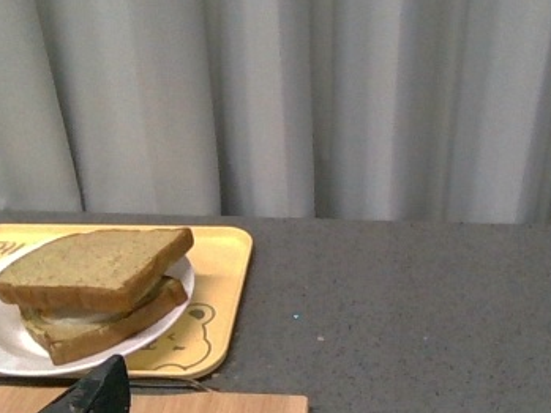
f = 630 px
Check whether the point at x=21, y=402 lies at a greater depth than the point at x=153, y=82.
Answer:
nope
For this image, determine the depth of the point at x=543, y=54. Answer in mm.
Answer:
Approximately 612 millimeters.
Does the camera see the point at x=515, y=172 at a greater distance than the point at x=368, y=401?
Answer:
yep
What's the camera depth reading for the point at x=221, y=93 (mm)?
Answer:
Somewhere near 696 millimeters.
What's the depth to the point at x=441, y=76 (mm)?
Answer:
Estimated at 674 millimeters.
